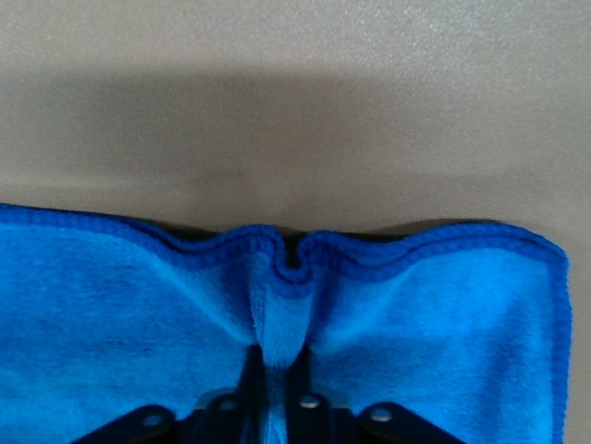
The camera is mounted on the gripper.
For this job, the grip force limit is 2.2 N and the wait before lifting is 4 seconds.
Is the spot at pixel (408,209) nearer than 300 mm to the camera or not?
yes

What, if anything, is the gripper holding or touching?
The gripper is pinching a piece of blue fabric between its black fingers.

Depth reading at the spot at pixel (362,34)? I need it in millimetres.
116

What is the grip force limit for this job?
2.2 N

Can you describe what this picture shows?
Black gripper fingers at the bottom edge pinch a blue cloth with a stitched darker blue border, bunching it into a fold over a plain beige-grey surface.

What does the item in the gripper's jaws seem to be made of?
It seems to be made of a soft, fuzzy fabric, possibly microfibre.

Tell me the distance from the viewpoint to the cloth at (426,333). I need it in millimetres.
145

